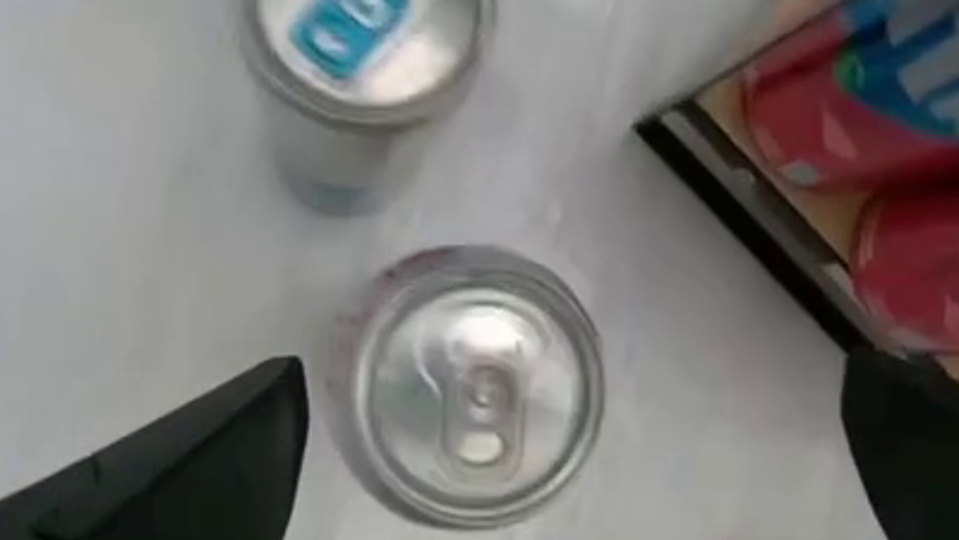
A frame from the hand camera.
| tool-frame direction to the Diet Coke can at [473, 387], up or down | down |
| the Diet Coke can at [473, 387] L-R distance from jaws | left 17 mm |
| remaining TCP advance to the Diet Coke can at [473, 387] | 44 mm |
